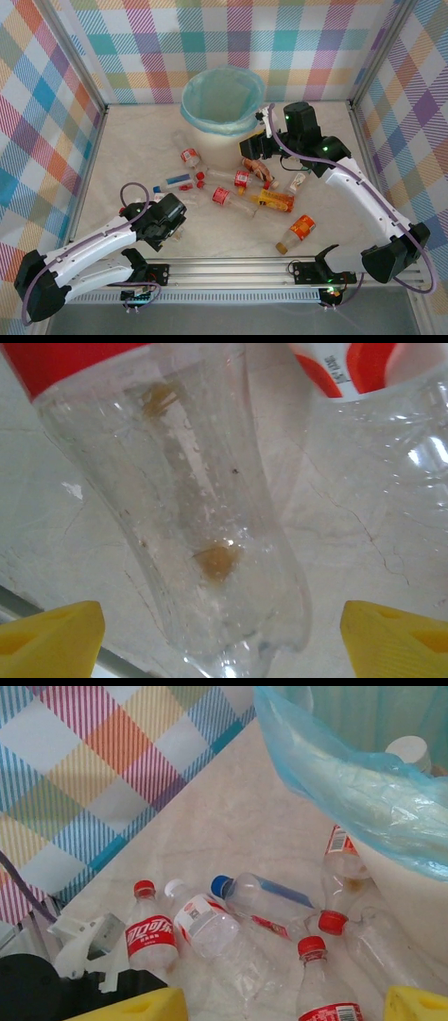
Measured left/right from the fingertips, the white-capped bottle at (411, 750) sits 91 millimetres right.
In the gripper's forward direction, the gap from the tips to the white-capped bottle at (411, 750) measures 202 millimetres.
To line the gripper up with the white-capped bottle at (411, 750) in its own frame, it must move 31 millimetres up.
